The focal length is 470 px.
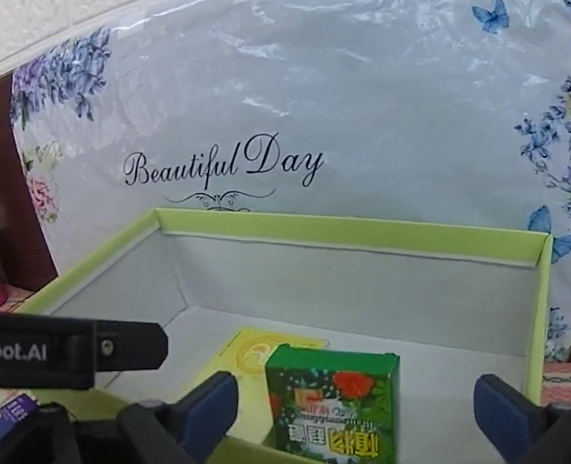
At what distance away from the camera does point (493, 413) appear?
0.106m

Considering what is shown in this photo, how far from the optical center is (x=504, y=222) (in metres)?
0.240

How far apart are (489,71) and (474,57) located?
11mm

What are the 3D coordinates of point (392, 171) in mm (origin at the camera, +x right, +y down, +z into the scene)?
(60, -35, 260)

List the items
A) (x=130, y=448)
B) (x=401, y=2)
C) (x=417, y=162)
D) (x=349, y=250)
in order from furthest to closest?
(x=349, y=250), (x=417, y=162), (x=401, y=2), (x=130, y=448)

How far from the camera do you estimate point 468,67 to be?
0.721 feet

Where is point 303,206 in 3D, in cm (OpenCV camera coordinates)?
(1.1, -1.6, 29.6)

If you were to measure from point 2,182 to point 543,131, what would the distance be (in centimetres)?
52.5

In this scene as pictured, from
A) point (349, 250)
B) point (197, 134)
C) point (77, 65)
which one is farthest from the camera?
point (77, 65)

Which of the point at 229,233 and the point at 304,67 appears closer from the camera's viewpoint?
the point at 304,67

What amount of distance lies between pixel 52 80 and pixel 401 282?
1.104 feet

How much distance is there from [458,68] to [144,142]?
0.741ft

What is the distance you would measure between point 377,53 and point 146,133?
0.180 meters

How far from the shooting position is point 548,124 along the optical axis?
21.1 centimetres

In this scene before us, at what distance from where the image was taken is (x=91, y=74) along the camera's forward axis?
13.21 inches

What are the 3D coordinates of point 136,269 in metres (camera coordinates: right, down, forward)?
(-0.109, 0.026, 0.326)

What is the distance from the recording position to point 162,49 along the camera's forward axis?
0.983ft

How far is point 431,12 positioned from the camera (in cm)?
21.8

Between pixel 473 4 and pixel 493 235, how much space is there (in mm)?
125

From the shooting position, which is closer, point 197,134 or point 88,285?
point 88,285

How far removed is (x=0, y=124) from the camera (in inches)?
16.92

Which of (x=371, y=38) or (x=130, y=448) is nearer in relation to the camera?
(x=130, y=448)

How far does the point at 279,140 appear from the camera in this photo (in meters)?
0.286
